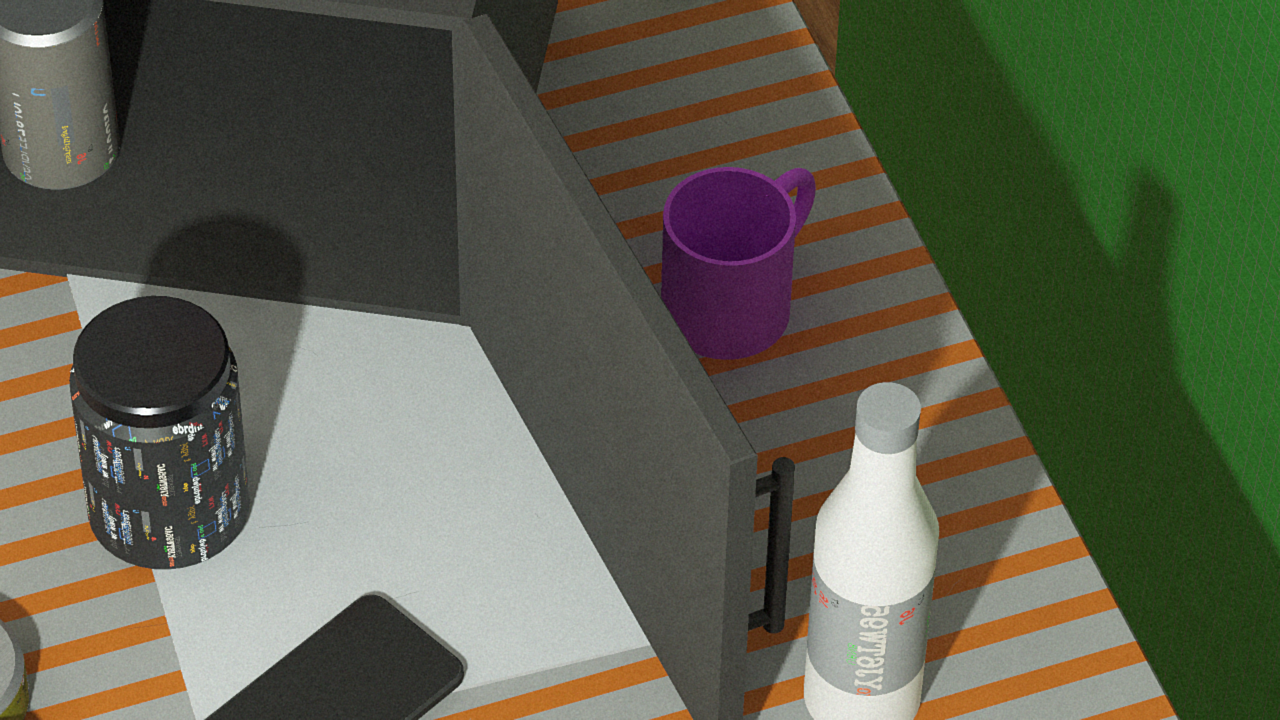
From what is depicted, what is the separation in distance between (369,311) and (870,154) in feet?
1.006

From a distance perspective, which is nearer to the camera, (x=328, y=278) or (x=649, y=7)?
(x=328, y=278)

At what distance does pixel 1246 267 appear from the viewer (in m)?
2.387

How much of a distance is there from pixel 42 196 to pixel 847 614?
56.9 centimetres

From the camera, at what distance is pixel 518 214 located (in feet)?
6.981

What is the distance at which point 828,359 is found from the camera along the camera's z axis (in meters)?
2.286

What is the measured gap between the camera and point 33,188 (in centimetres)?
234.5

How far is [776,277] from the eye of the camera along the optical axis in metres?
2.249

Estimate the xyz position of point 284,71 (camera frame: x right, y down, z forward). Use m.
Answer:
(-0.205, -0.166, 2.407)

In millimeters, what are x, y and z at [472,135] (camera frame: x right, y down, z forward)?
(-87, -116, 2161)

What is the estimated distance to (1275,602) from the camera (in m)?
2.478

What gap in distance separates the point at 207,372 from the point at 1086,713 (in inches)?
18.87

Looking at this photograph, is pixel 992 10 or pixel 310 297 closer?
pixel 310 297

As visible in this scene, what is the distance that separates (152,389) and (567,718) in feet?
0.882

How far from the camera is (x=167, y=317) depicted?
83.58 inches

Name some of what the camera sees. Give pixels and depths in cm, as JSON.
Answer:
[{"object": "mug", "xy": [732, 257], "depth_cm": 232.3}]

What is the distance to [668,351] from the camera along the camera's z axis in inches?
77.59

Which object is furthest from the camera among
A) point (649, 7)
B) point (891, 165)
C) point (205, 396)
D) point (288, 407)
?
point (891, 165)
